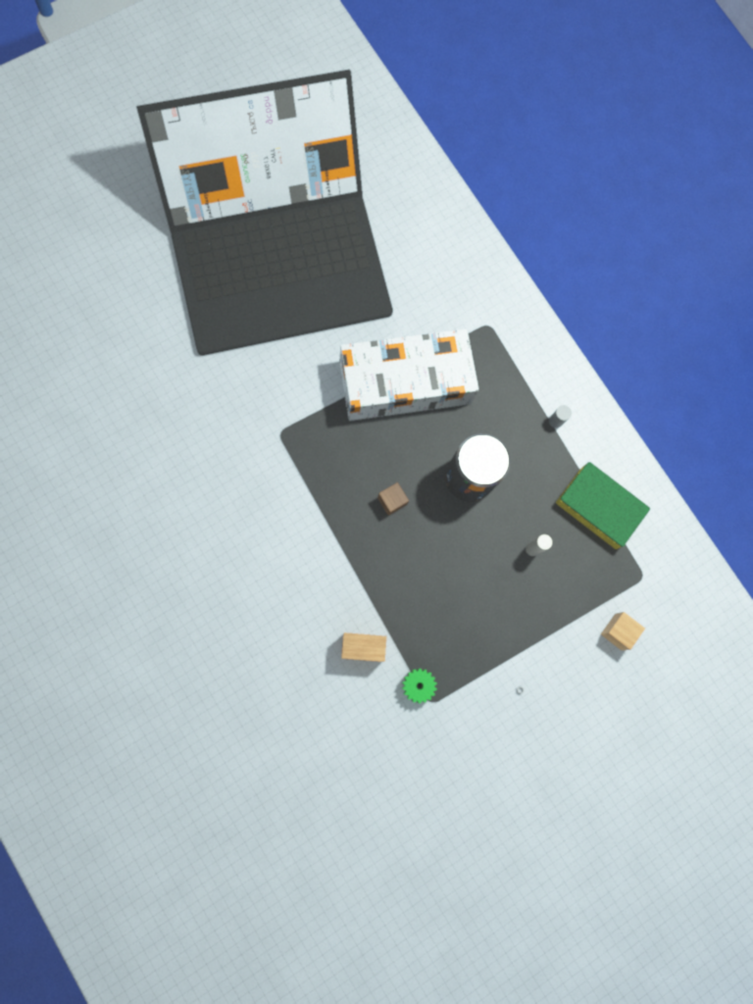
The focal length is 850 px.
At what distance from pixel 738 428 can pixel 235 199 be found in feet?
4.817

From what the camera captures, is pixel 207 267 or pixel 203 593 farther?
pixel 207 267

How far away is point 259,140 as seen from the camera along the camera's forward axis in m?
1.224

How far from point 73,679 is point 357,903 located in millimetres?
486

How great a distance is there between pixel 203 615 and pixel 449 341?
522mm

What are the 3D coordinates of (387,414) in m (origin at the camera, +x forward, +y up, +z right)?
(1.258, 0.130, 0.017)

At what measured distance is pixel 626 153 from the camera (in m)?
2.304

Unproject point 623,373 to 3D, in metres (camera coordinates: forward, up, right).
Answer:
(2.178, 0.330, 0.630)

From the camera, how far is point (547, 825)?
3.829 feet

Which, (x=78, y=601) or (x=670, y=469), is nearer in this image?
(x=78, y=601)

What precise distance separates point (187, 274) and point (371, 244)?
28.1 cm

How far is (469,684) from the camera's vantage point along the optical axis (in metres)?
1.197

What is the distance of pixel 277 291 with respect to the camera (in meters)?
1.280

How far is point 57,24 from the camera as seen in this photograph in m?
1.746

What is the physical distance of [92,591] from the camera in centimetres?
118.6

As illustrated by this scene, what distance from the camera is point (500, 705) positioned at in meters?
1.194

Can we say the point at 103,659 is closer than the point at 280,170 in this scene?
Yes
